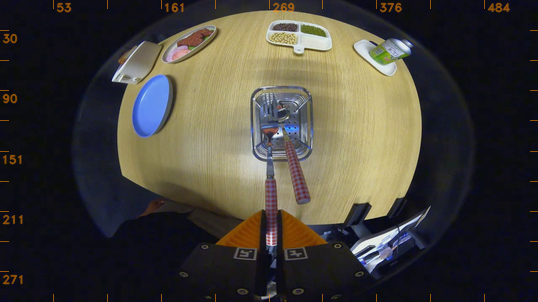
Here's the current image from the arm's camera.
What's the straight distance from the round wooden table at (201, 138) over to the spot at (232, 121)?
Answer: 3.4 inches
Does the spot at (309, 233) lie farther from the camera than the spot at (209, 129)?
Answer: no
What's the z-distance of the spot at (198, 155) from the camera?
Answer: 11.6 inches
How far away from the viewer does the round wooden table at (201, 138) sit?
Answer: 11.1 inches
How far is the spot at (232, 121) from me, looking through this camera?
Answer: 10.5 inches
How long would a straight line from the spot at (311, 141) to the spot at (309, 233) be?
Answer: 8.0 inches
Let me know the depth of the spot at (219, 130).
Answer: 10.8 inches
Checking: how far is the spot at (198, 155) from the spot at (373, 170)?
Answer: 16.6 inches
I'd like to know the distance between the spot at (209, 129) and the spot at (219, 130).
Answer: 1.0 inches
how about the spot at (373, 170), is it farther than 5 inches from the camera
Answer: yes
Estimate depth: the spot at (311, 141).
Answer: 10.2 inches
